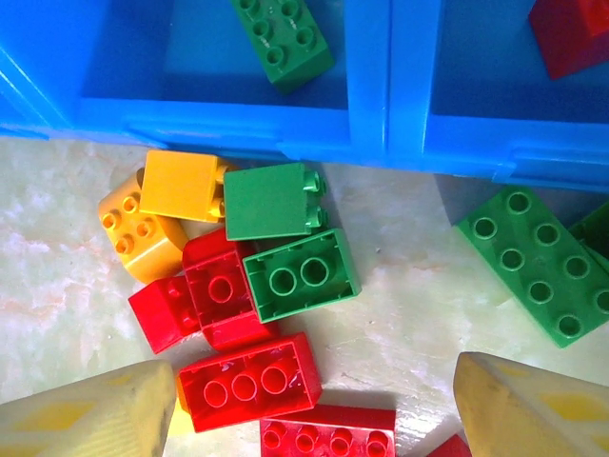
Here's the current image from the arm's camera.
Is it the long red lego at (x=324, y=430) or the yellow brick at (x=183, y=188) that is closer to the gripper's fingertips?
The long red lego
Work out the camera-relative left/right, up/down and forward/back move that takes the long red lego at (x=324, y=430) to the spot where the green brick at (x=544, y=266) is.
Right 8.6 centimeters / up 7.8 centimeters / back 2.3 centimeters
